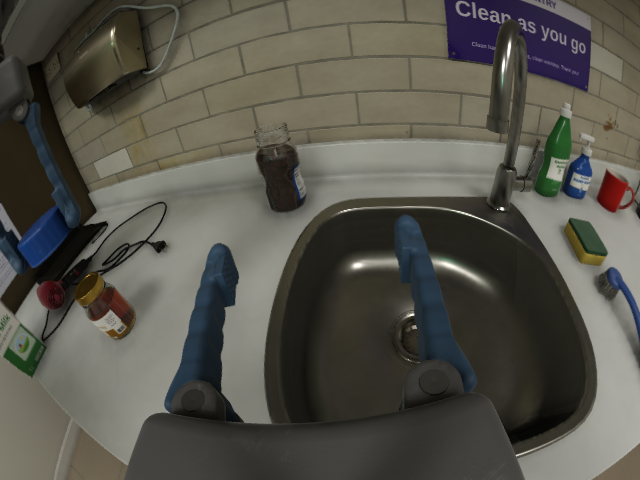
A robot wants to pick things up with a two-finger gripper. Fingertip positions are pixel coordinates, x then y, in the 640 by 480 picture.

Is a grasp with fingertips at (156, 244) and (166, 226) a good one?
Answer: No

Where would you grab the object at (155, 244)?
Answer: [[151, 252], [169, 240]]

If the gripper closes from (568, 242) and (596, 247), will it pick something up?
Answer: Yes

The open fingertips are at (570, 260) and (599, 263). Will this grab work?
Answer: No

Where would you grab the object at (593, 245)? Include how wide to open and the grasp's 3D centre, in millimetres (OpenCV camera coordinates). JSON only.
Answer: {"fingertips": [[573, 252], [605, 265]], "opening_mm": 86, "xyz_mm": [474, 34, 255]}

